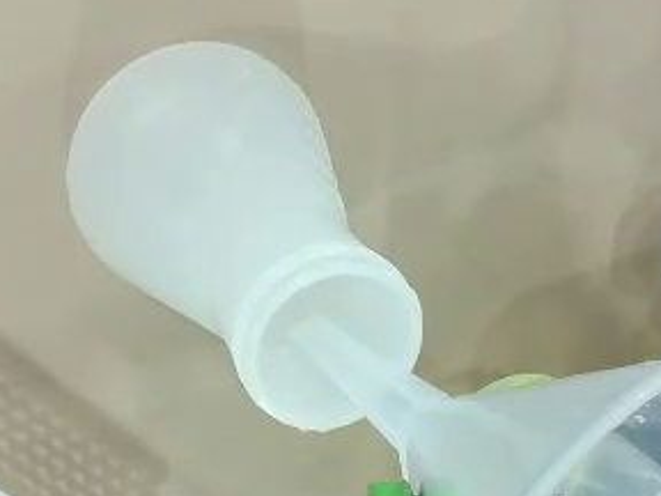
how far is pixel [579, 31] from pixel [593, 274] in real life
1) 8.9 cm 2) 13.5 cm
2)
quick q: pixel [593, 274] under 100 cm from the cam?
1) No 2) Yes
2)
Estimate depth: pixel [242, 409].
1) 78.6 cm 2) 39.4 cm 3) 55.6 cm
2)
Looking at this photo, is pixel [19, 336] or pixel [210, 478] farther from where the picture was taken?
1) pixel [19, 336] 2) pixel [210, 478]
2)
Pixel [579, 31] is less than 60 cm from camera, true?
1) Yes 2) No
1)
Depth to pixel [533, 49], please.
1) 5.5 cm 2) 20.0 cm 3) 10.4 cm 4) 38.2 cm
4)
